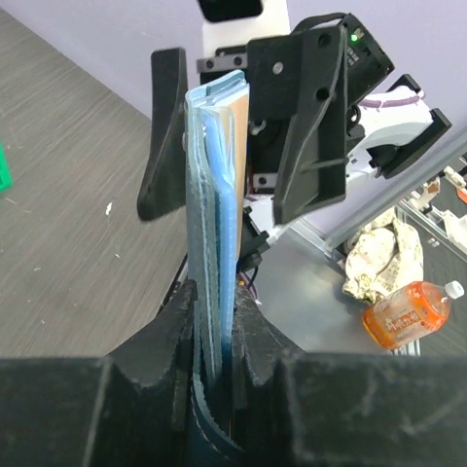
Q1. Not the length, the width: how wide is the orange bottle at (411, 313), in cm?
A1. Around 10.1 centimetres.

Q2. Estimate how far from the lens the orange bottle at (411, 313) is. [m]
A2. Around 0.821 metres.

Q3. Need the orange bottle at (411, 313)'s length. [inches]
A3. Around 7.9 inches.

